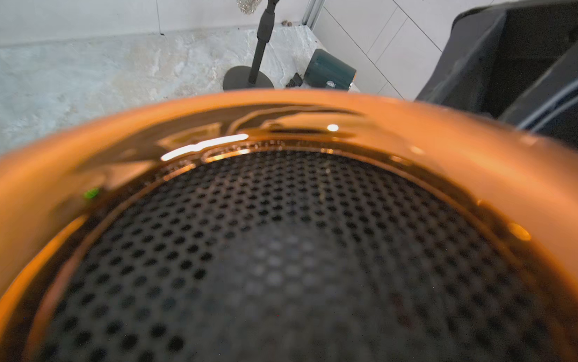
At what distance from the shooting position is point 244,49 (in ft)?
1.873

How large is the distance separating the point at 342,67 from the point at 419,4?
0.215 metres

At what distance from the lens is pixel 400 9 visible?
60.9 centimetres

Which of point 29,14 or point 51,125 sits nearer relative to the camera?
point 51,125

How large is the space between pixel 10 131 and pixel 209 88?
0.958ft

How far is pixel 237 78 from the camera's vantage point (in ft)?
1.669

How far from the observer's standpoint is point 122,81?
40.9 cm

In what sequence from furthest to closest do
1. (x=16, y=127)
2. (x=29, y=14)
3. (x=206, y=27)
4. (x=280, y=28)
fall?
(x=280, y=28)
(x=206, y=27)
(x=29, y=14)
(x=16, y=127)

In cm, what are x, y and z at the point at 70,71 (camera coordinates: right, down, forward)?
(-35.3, -16.5, 38.2)

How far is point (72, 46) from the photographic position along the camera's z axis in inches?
15.91

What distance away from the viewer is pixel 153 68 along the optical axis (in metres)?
0.447

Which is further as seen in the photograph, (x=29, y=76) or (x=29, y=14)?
(x=29, y=14)

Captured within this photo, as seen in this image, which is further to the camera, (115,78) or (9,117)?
(115,78)

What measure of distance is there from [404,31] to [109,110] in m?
0.667

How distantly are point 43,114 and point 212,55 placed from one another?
1.015ft

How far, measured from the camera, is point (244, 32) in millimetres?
601

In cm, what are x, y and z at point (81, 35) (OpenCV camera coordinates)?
(-37.8, -24.6, 43.5)

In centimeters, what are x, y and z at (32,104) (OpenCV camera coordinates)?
(-37.0, -10.3, 33.6)

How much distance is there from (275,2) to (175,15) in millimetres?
269

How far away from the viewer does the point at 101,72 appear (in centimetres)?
40.1

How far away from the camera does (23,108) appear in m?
0.330

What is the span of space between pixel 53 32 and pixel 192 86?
23.6cm

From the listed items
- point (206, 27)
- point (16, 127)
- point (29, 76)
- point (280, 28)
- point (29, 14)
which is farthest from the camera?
point (280, 28)
